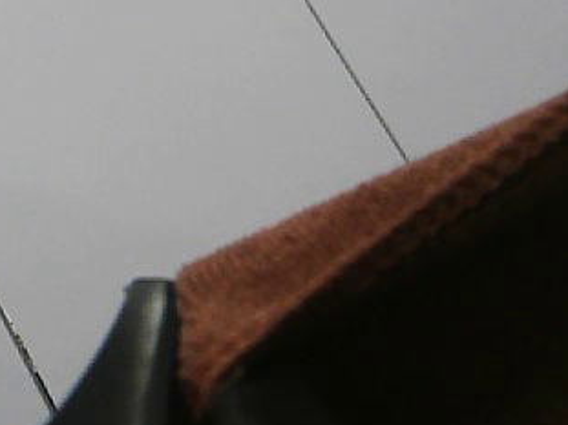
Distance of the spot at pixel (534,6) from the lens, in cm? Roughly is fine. 81 centimeters
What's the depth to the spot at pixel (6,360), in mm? 642 millimeters
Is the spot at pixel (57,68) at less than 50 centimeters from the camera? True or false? false
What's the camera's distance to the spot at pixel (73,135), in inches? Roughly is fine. 27 inches
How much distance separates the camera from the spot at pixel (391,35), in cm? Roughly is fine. 77 centimeters
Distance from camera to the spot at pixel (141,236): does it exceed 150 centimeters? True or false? false
